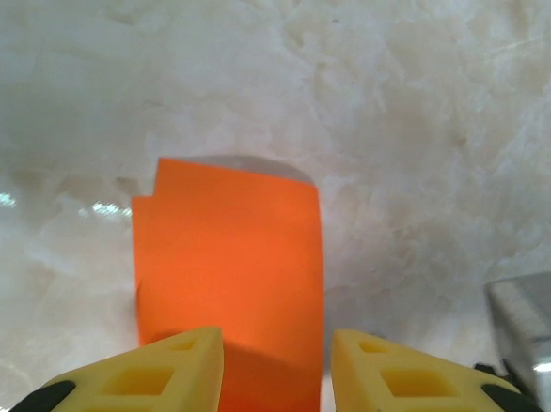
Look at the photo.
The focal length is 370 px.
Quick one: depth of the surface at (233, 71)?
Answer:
0.180 meters or so.
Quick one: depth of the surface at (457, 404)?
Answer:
0.057 meters or so.
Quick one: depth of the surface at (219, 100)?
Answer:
0.177 meters or so.
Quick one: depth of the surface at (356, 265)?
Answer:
0.227 meters or so.
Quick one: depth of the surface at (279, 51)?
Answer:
0.192 meters or so.
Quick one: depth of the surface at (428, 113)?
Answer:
0.252 meters or so.
